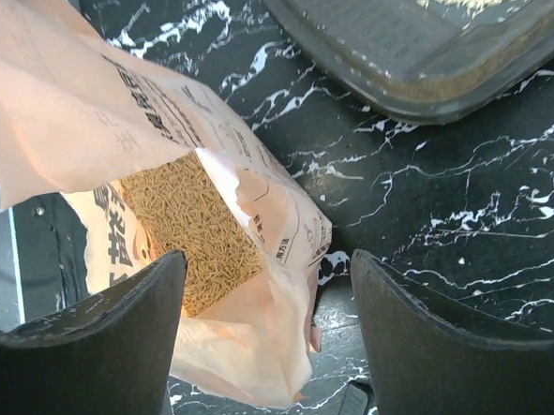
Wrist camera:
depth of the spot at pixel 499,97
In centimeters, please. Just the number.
30.7
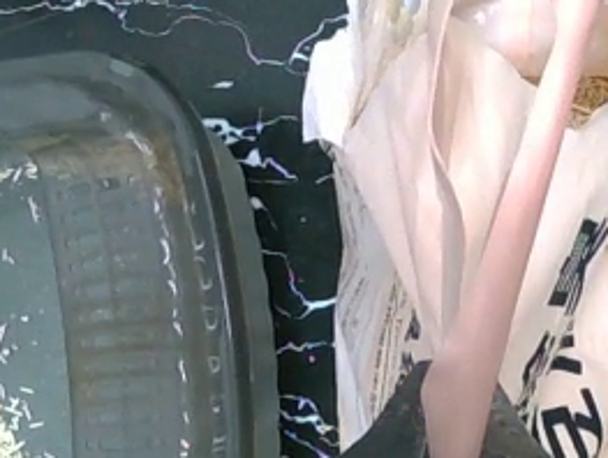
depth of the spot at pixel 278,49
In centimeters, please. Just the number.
43.4
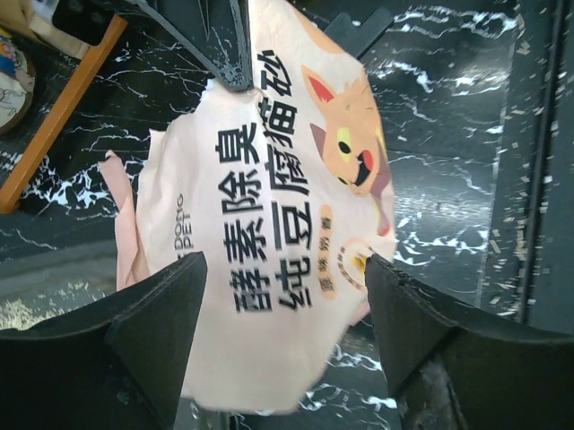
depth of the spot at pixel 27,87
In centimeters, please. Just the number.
38.3
